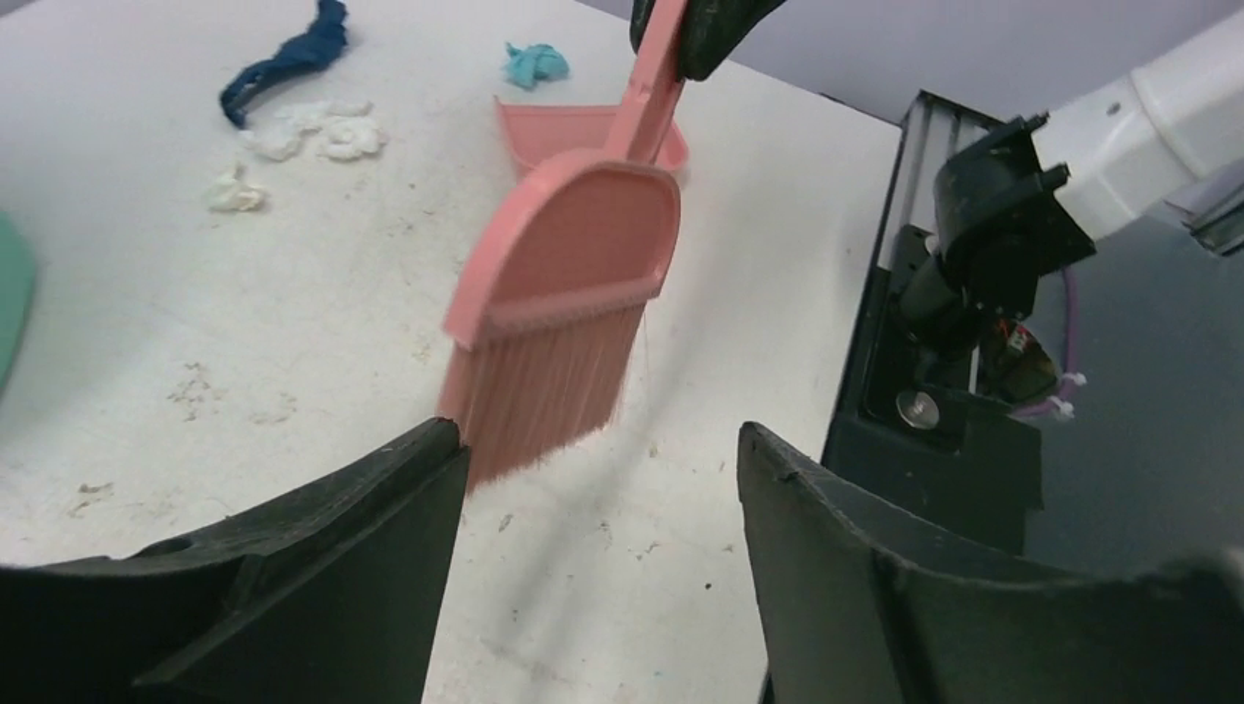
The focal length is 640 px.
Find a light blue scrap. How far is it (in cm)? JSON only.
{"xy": [534, 63], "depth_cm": 54.3}
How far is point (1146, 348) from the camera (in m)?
0.499
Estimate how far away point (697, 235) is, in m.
0.487
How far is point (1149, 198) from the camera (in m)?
0.319
